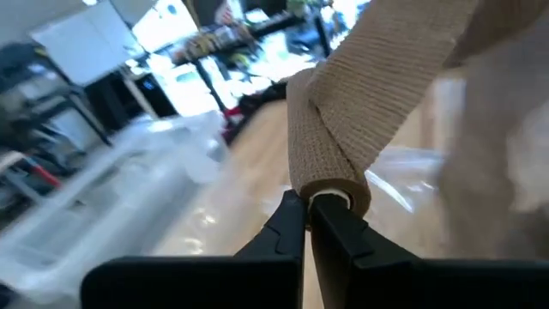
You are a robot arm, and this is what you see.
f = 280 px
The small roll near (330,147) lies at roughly 11.2 cm from the camera.
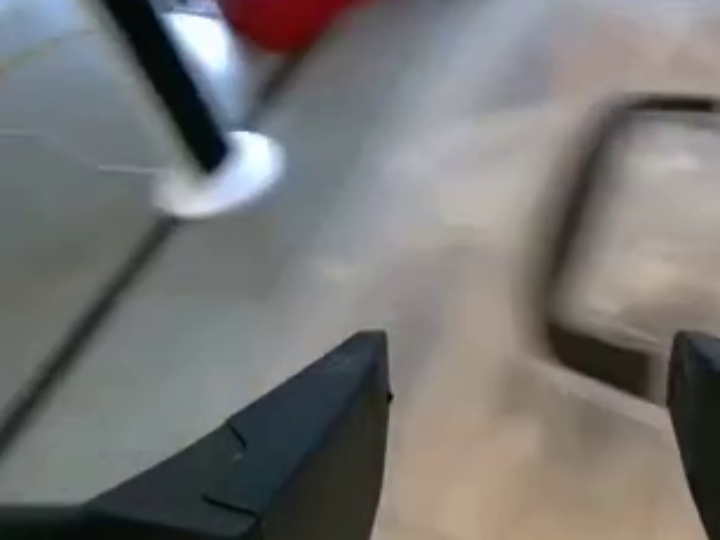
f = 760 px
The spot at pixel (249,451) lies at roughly 7.1 cm from the camera.
